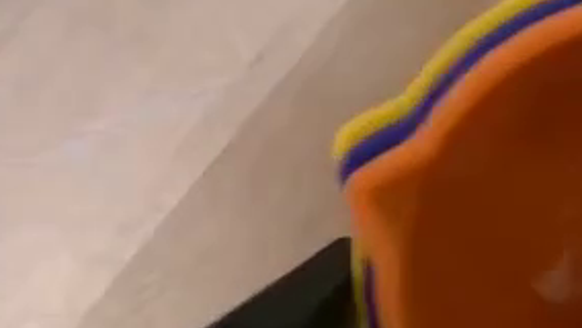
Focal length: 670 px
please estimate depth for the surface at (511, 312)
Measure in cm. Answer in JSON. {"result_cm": 10.9}
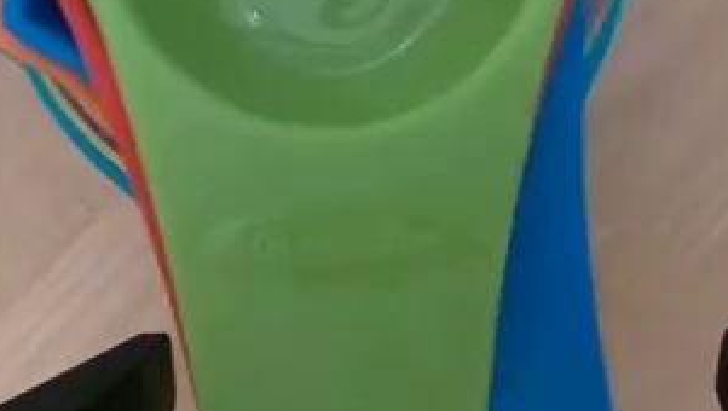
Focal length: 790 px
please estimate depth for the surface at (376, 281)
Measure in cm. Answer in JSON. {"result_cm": 8.7}
